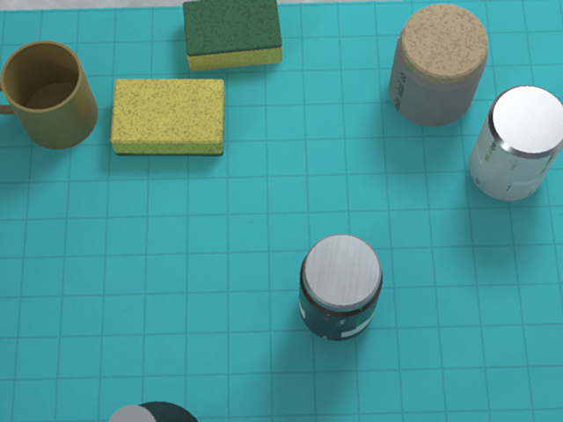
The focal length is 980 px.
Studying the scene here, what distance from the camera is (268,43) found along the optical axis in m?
0.995

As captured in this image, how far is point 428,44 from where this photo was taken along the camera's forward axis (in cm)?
91.8

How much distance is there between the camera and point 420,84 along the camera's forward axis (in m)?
0.925

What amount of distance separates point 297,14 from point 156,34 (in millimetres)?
152

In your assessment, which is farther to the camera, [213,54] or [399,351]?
[213,54]

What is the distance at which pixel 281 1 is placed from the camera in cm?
197.5

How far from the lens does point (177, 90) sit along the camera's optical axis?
980 millimetres

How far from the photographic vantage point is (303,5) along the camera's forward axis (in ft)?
3.456

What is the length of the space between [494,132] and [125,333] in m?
0.389

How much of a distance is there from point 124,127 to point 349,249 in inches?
10.81

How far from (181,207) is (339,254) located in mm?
206

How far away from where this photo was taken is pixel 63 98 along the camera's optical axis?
1.011 m

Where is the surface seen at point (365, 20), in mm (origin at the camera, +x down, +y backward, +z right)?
(-203, -1046, 90)

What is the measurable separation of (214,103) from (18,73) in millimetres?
194

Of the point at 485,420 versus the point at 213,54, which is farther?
the point at 213,54

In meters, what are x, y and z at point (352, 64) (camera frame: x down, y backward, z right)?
(-0.153, -1.027, 0.074)

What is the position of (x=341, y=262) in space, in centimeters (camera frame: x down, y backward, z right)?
(4.4, -83.1, 5.1)

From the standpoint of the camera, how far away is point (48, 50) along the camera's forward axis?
0.957 metres

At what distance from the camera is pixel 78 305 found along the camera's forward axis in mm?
935

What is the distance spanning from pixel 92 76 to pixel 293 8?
22.5 cm
